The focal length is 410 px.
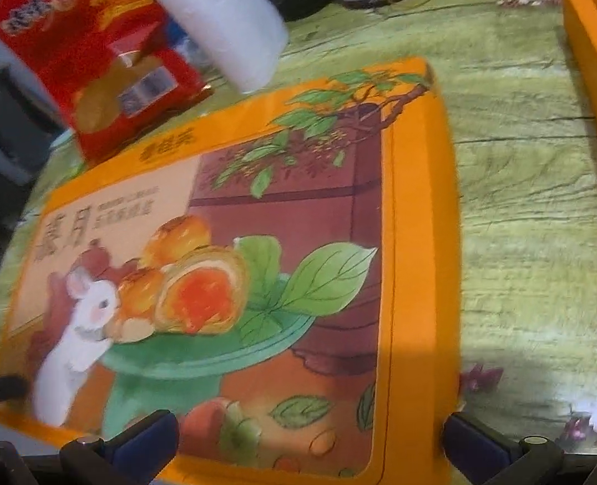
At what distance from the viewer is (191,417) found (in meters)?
0.16

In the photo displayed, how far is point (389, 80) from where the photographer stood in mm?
207

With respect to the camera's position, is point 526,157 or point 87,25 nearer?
point 526,157

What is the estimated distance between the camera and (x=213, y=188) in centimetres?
22.6

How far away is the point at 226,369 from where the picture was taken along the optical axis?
0.543 ft

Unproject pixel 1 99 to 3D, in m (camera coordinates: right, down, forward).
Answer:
(-1.458, -0.787, 1.591)

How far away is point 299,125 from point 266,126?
0.91 inches

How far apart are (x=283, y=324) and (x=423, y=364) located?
59 millimetres

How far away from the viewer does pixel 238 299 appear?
180 mm

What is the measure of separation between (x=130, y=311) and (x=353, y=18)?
33.6cm

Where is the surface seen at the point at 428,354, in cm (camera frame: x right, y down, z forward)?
(4.4, 3.7, 13.2)

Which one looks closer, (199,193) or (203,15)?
(199,193)

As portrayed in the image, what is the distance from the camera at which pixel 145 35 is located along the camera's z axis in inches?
14.79

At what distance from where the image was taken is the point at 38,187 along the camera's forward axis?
21.71 inches

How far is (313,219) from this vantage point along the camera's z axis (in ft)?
0.60

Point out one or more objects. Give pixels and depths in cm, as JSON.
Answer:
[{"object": "paper roll", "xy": [219, 9], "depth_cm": 31.0}, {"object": "red bag", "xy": [98, 53], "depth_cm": 38.5}, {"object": "green table", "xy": [530, 214], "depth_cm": 19.6}]

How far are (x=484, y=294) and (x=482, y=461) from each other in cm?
11.1

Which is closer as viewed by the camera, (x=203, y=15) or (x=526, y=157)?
(x=526, y=157)
